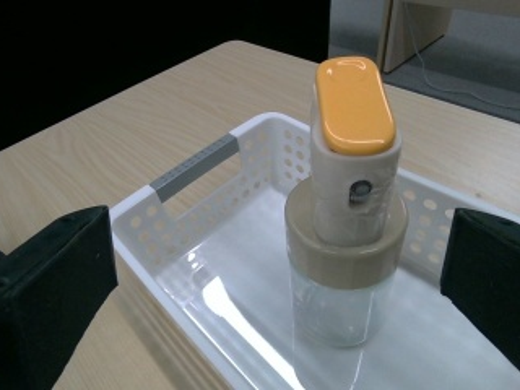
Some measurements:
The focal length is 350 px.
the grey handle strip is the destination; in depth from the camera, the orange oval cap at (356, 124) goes farther
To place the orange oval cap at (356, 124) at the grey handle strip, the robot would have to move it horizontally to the left in the image.
